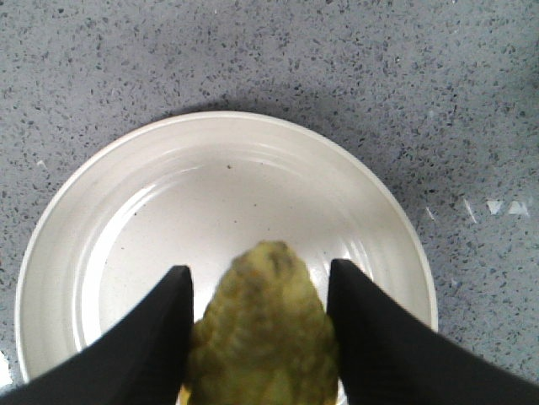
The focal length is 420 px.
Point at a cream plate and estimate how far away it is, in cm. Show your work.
Pixel: (188, 190)
Edges: (24, 257), (401, 210)
Apparent span = √((401 − 24)² + (257 − 210)²) = 380 px
Physical span ≈ 18.6 cm
Distance from the camera = focal length × physical span / apparent span = 420 × 18.6 / 380 = 20.6 cm
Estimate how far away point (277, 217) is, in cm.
22.6
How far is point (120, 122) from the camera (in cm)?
23.2
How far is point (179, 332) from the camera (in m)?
0.105
